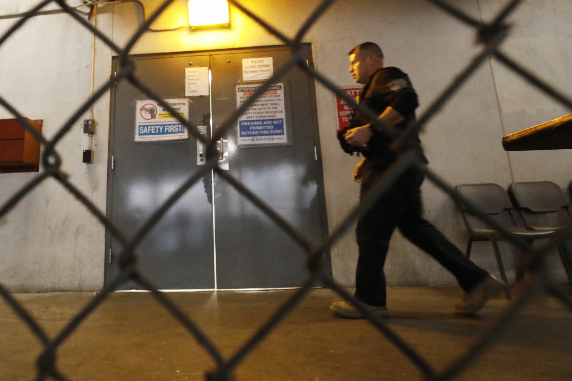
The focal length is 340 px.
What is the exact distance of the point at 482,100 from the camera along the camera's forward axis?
2820mm

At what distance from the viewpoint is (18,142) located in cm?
279

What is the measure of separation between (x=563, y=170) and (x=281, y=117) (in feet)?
7.73

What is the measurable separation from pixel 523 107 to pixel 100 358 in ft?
11.0

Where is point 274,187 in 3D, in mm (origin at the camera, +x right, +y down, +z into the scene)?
(-90, -21, 2786)

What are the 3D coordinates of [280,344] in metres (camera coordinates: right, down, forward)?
(-0.02, 0.61, 1.34)

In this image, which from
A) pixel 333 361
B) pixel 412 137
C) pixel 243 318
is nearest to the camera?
pixel 412 137

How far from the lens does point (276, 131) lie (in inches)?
113

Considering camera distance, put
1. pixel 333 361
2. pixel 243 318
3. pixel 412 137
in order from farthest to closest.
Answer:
pixel 243 318, pixel 333 361, pixel 412 137

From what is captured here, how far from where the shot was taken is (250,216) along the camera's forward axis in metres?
2.76

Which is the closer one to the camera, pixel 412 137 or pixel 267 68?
pixel 412 137

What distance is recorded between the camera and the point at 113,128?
116 inches

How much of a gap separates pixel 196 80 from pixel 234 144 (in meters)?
0.68

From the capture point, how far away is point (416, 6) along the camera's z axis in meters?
2.98

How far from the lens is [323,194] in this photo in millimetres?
2773

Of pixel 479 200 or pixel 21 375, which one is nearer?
pixel 21 375

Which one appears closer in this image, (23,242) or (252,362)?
(252,362)

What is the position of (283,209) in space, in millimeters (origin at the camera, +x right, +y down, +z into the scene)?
(-20, 154, 2757)

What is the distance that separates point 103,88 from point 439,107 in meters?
0.45

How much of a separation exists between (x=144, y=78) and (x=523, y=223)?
11.0 ft

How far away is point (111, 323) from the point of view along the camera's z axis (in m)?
1.76

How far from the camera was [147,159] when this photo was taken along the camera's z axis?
2889 mm

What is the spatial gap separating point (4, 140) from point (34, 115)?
1.09 ft
